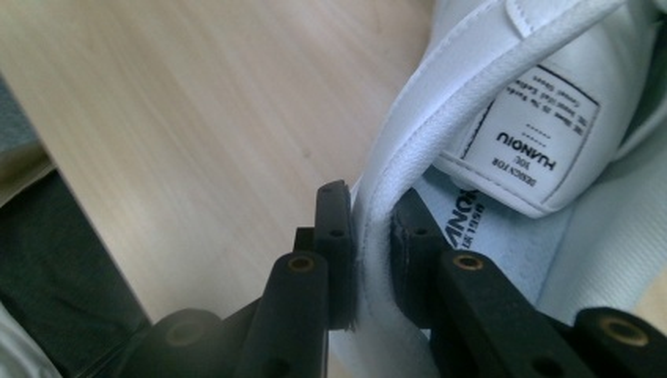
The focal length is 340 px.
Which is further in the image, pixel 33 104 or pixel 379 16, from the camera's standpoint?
pixel 33 104

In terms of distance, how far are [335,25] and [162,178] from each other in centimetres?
15.8

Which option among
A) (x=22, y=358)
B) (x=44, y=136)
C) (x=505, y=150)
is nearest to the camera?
(x=505, y=150)

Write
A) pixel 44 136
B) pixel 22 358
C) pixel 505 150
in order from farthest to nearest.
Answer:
pixel 22 358
pixel 44 136
pixel 505 150

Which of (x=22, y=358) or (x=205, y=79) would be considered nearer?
(x=205, y=79)

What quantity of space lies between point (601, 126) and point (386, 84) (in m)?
0.12

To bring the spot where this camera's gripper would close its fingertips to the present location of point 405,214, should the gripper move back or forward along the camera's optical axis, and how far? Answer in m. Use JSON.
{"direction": "back", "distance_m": 0.023}

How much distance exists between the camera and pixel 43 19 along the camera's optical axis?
256 mm

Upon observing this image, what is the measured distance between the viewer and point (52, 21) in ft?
0.84

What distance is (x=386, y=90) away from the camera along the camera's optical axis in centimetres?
22.1

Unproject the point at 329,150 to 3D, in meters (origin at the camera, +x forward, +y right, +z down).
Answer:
(0.223, -0.002, -0.026)

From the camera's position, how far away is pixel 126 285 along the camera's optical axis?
13.70 inches

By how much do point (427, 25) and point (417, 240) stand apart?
0.19m

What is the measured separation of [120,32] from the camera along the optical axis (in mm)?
248

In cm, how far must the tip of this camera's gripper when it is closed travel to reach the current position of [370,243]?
2.1

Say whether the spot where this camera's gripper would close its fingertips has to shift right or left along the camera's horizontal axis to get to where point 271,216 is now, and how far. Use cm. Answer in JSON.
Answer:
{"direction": "left", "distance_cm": 4.9}

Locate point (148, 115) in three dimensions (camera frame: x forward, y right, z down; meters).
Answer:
(0.241, -0.130, -0.053)

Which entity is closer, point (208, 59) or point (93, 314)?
point (208, 59)

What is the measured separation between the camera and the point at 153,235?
23.5 cm

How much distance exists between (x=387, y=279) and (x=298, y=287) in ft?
0.12

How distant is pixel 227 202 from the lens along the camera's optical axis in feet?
0.76

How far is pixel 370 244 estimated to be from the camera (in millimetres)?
93

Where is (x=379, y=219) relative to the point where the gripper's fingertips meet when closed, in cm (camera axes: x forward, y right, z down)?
(-1.9, 0.4, 0.0)

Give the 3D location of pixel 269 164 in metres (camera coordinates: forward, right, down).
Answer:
(0.228, -0.041, -0.017)

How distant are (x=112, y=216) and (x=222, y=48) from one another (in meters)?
0.14

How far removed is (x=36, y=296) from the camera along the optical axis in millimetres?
332

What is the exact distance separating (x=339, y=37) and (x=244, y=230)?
14.4 centimetres
